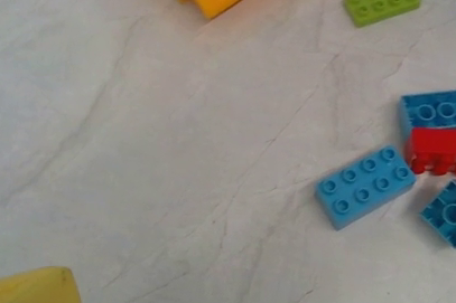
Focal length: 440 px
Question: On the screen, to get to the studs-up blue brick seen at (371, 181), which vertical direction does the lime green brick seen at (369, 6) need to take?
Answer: down

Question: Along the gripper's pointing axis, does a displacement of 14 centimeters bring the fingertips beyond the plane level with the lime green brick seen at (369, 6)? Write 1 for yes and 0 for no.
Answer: 0

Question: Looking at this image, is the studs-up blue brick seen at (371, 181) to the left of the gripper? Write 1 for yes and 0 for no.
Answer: 0

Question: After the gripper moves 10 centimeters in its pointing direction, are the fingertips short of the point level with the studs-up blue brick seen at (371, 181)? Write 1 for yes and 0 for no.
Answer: 1

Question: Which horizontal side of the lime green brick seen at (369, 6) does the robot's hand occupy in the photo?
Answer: left

